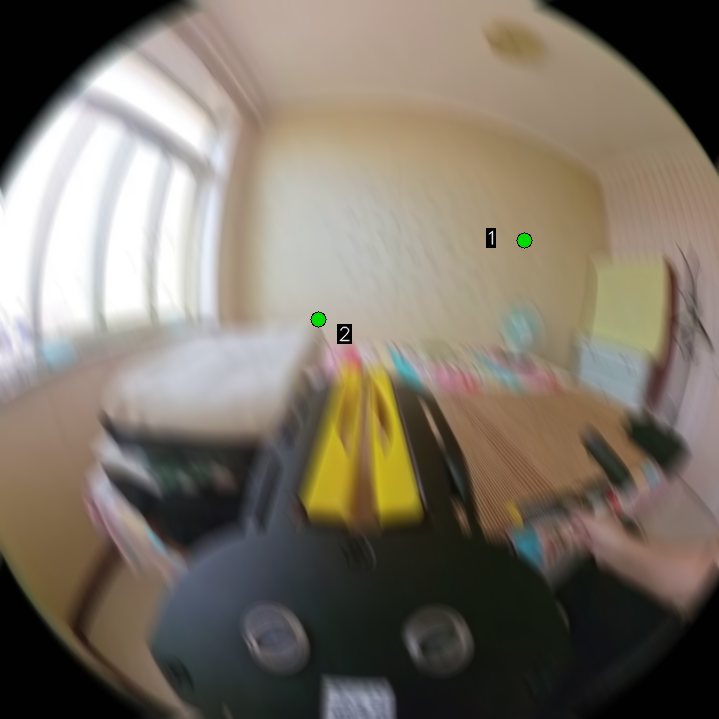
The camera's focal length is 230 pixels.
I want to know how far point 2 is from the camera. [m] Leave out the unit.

2.24

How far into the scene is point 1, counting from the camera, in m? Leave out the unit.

1.95

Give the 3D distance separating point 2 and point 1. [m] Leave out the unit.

2.46

